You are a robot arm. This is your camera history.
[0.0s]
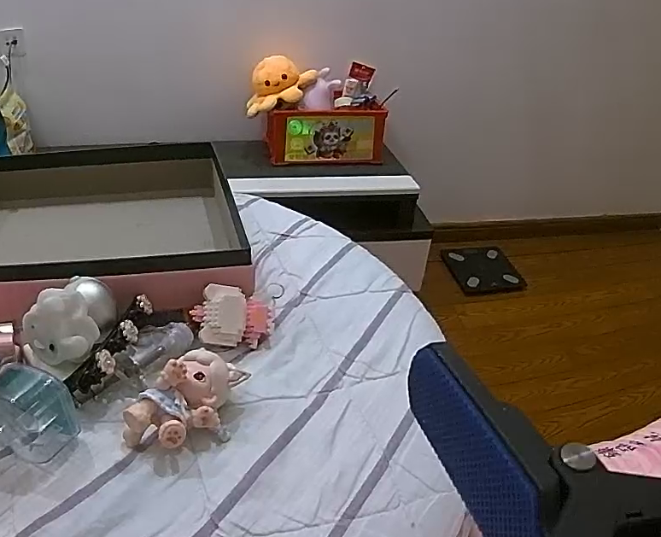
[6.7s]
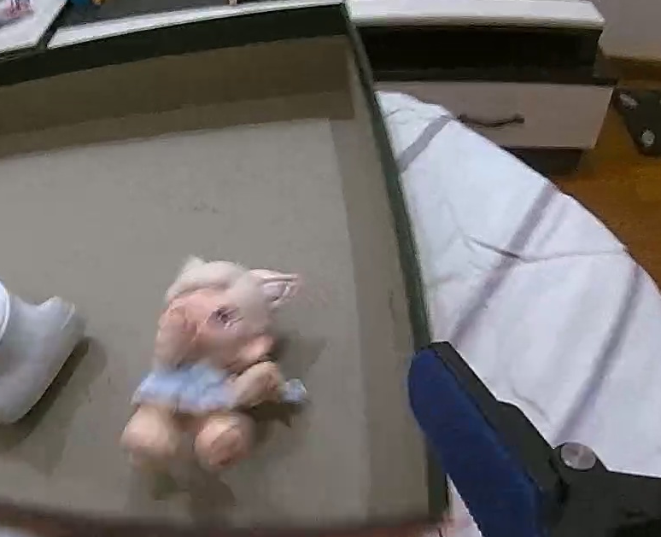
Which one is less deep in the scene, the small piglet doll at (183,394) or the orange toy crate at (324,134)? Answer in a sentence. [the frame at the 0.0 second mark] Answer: Between the small piglet doll at (183,394) and the orange toy crate at (324,134), the one that comes first in depth is the small piglet doll.
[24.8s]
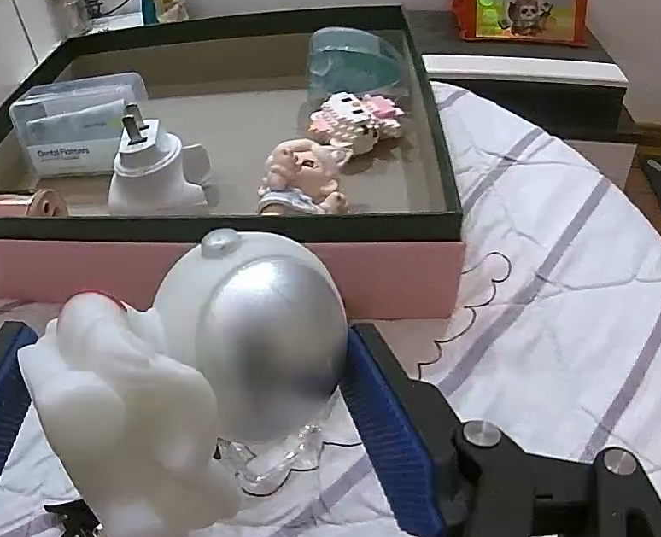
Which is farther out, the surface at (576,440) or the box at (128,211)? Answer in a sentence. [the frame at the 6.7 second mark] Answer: Given the surface at (576,440) and the box at (128,211), the farther one from the lens is the box at (128,211).
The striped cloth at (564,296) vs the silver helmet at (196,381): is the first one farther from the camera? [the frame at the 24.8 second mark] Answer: yes
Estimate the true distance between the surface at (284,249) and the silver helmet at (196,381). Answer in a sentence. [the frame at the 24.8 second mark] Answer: A straight line from the surface at (284,249) to the silver helmet at (196,381) would be 1.5in long.
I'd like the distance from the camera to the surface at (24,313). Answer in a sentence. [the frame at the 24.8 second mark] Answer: Looking through the camera, the surface at (24,313) is about 9.6in away.
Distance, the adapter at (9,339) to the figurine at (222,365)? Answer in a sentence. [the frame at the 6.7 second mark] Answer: As the crow flies, the adapter at (9,339) to the figurine at (222,365) is 2.9in.
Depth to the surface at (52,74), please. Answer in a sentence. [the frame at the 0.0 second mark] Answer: The surface at (52,74) appears at a camera distance of 52.5in.
